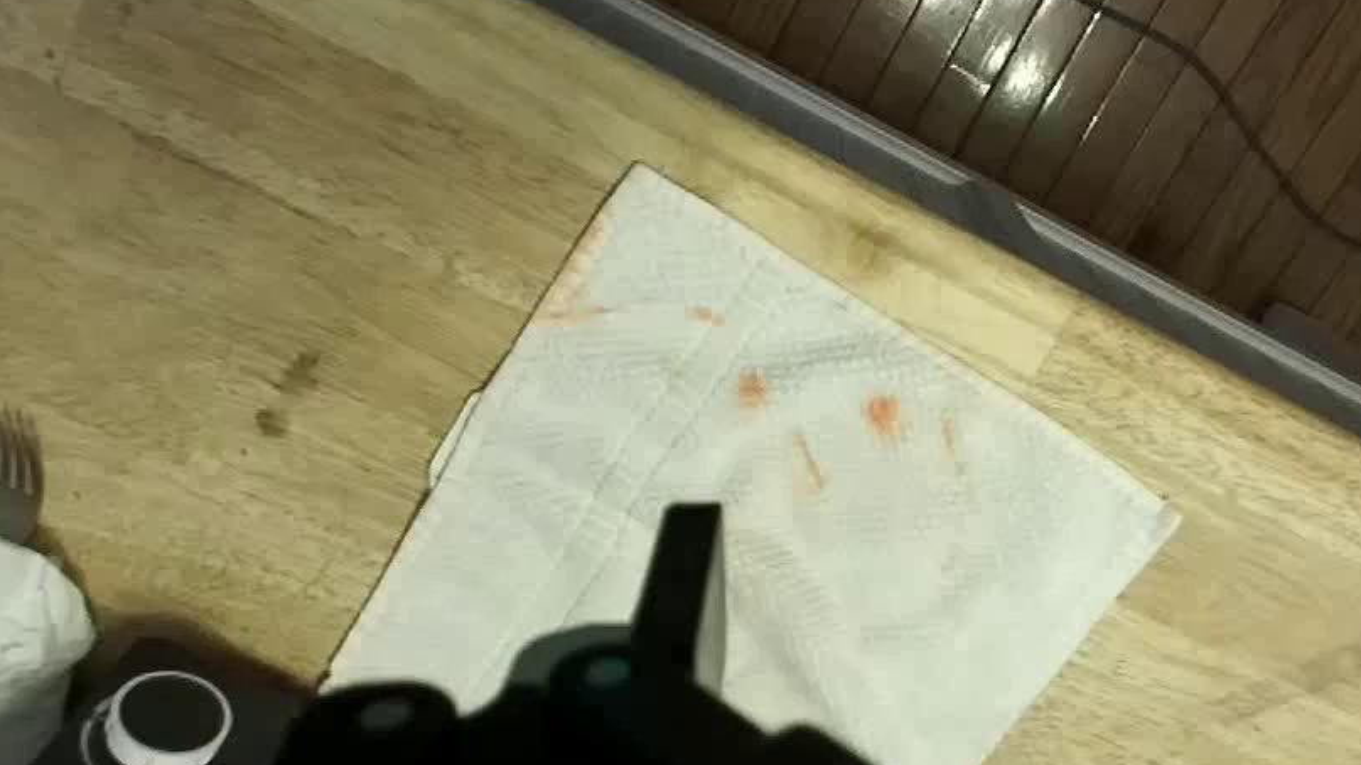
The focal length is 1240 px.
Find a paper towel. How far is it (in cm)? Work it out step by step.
Location: (943, 534)
Endpoints: (469, 412), (996, 744)
Size in the image = √((996 - 469)² + (744 - 412)²) = 623 px
Actual size ≈ 27.8 cm
Distance = focal length · actual size / size in the image = 1240 · 27.8 / 623 = 55.3 cm
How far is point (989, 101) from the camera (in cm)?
136.5
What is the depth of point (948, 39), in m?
1.341
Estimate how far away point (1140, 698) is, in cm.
56.4
